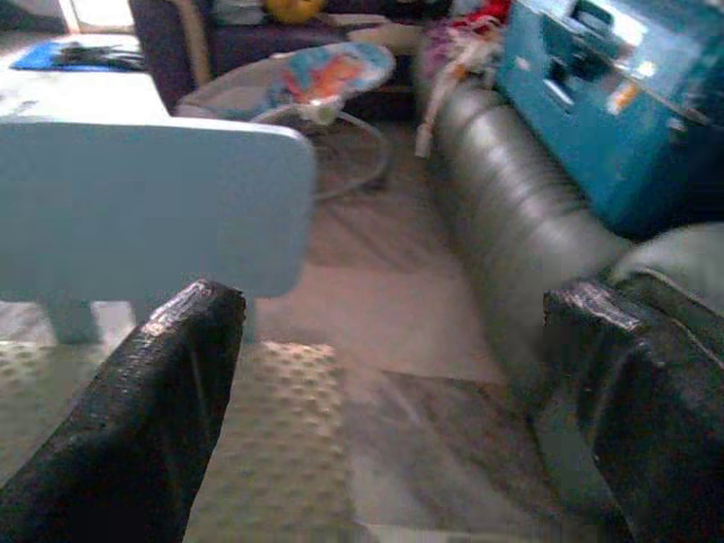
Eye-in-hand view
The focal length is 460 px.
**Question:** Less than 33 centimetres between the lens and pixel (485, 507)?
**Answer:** no

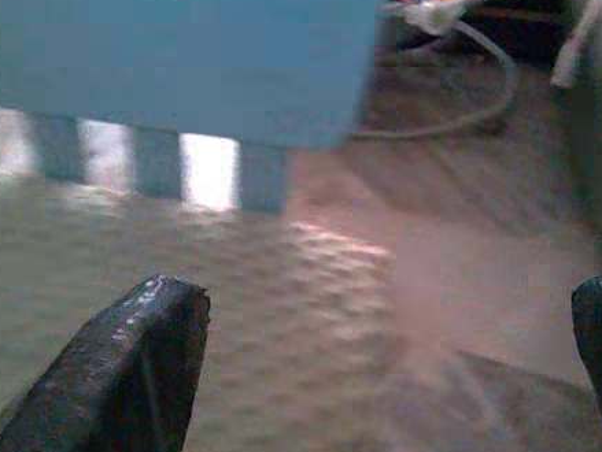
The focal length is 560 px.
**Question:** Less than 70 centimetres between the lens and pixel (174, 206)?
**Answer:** yes

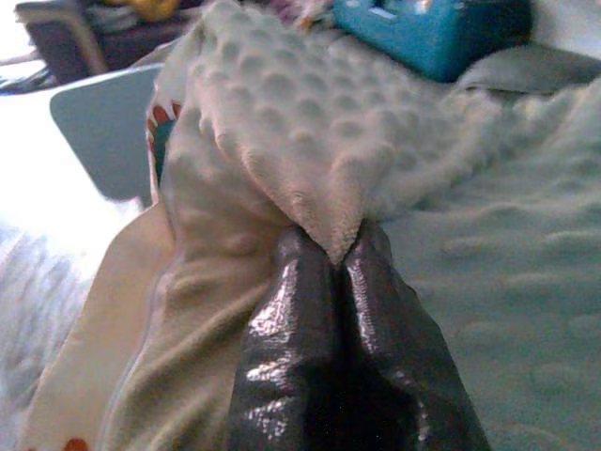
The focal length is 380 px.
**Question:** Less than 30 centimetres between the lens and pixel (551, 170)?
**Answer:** yes

